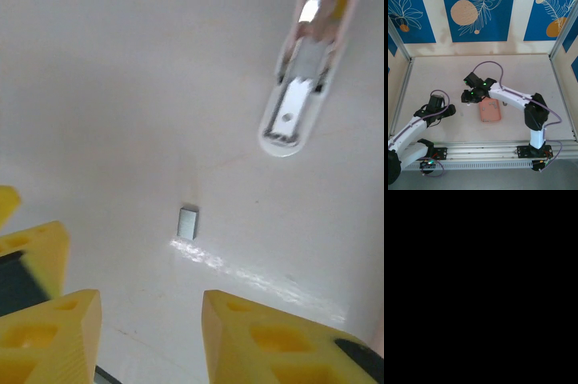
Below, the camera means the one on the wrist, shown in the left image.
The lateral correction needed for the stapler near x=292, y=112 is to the right.
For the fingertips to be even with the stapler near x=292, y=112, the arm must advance 4.0 inches.
